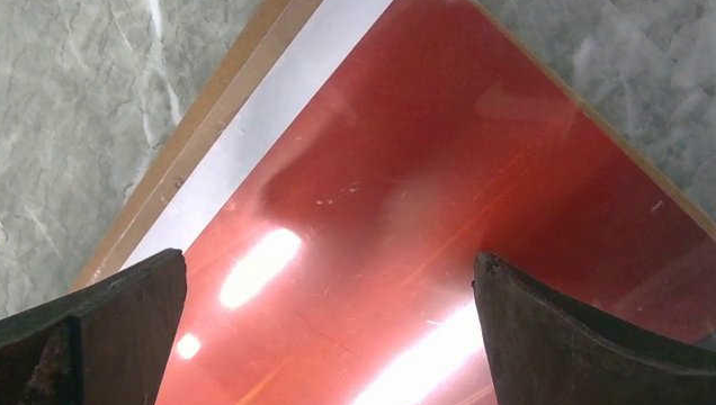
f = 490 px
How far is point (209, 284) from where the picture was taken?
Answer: 19.0cm
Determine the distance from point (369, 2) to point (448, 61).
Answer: 3.0cm
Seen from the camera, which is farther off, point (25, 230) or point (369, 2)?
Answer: Point (25, 230)
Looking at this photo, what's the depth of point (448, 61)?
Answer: 14.4cm
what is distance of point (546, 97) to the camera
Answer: 13.8cm
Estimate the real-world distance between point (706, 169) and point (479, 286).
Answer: 6.9cm
